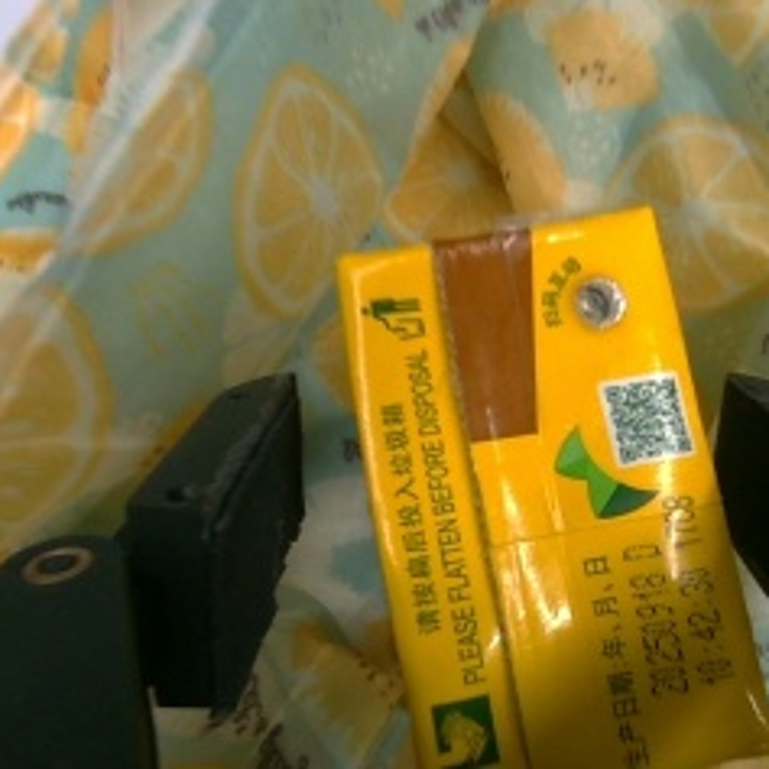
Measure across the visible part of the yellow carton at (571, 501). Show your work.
True size ≈ 3.9 cm
Edges: (380, 538), (712, 475)
Apparent size = √((712 - 380)² + (538 - 475)²) = 338 px
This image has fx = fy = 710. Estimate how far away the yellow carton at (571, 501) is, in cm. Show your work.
Depth = focal length × true size / apparent size = 710 × 3.9 / 338 = 8.2 cm
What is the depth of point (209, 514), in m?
0.07
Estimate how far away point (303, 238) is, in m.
0.14
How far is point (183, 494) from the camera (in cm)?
6.9
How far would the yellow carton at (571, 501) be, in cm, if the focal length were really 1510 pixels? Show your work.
Depth = focal length × true size / apparent size = 1510 × 3.9 / 338 = 17.4 cm
